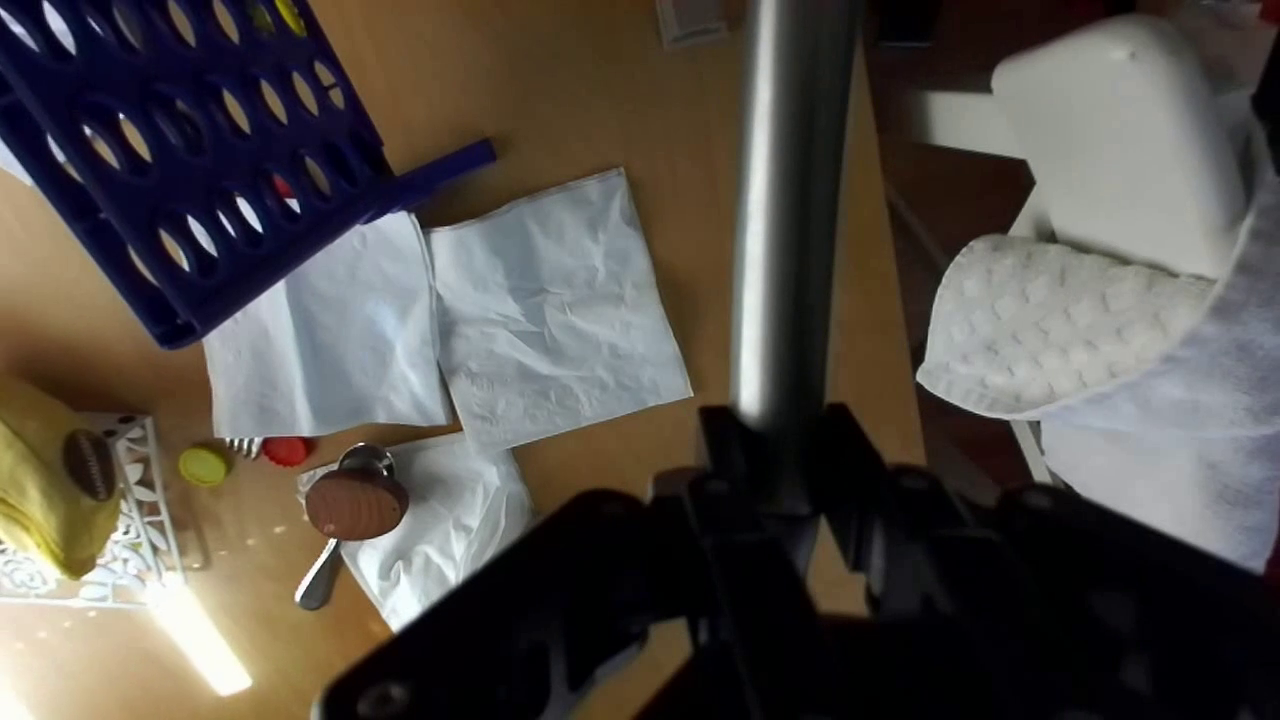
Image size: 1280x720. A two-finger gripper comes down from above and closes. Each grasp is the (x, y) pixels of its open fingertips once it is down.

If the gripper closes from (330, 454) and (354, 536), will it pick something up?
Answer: Yes

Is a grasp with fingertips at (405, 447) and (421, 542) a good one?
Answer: No

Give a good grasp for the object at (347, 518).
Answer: [[371, 447], [386, 542]]

